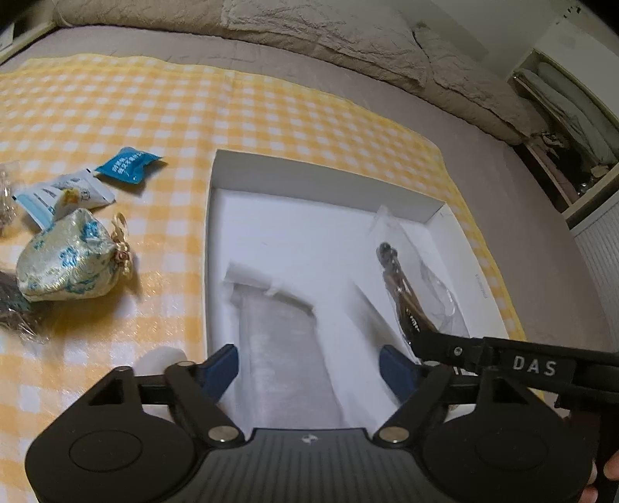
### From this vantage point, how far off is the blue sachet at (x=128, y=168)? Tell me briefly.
It's roughly 0.23 metres from the lens.

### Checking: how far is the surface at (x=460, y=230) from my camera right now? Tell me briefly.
Somewhere near 0.35 metres.

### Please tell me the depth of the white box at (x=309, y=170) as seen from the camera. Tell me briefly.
The white box at (x=309, y=170) sits about 0.29 metres away.

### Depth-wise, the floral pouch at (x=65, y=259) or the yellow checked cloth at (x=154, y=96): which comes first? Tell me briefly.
The floral pouch, it seems.

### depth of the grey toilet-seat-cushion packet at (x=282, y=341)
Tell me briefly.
I'd say 0.22 metres.

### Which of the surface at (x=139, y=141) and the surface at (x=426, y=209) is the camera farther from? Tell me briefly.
The surface at (x=426, y=209) is further.

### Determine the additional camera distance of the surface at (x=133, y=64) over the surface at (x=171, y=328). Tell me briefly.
0.14 metres more distance.

